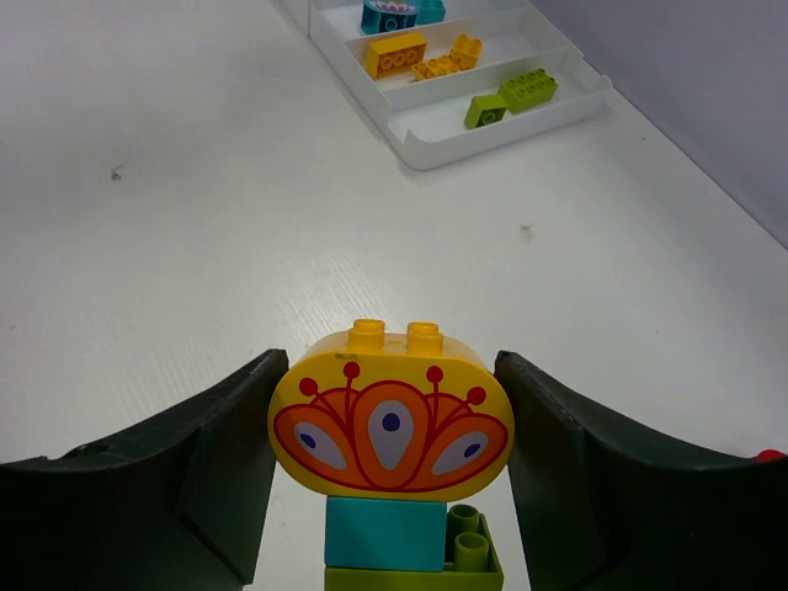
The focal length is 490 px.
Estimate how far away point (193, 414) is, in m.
0.094
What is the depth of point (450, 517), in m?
0.133
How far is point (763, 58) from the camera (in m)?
0.476
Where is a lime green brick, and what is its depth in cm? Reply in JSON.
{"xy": [488, 110], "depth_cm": 48.0}
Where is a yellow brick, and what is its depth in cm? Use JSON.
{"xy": [392, 56], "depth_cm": 49.8}
